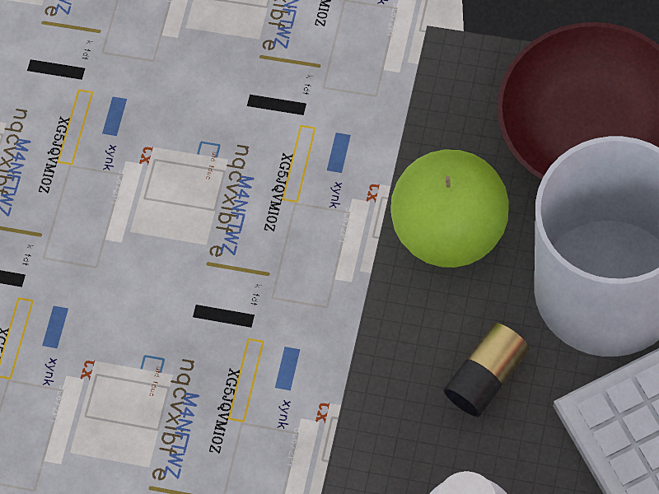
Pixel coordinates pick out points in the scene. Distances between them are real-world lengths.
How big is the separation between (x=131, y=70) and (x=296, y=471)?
1.647 ft

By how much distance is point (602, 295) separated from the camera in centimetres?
121.3

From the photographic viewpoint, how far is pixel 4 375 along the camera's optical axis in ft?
7.623

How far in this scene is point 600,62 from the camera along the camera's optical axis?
4.477ft

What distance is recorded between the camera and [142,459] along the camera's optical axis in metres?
2.275

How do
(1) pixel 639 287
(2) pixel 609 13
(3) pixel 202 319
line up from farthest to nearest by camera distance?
(3) pixel 202 319, (2) pixel 609 13, (1) pixel 639 287

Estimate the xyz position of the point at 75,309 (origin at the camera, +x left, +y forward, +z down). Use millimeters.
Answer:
(268, 2347, 66)

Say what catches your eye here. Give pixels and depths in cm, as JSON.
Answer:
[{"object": "battery", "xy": [486, 370], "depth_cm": 127.4}]

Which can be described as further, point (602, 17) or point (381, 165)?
point (381, 165)

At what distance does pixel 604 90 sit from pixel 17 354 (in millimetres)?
1108

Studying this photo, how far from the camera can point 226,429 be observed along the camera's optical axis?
7.483ft

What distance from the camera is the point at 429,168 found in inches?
50.72

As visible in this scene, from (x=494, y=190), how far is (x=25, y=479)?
1103 millimetres

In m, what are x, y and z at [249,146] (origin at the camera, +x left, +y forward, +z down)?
(0.087, 2.407, -0.109)

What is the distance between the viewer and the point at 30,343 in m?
2.335

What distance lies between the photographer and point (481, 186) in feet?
4.208

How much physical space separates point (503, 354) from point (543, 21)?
44.4 centimetres

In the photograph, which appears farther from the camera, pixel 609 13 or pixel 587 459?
pixel 609 13
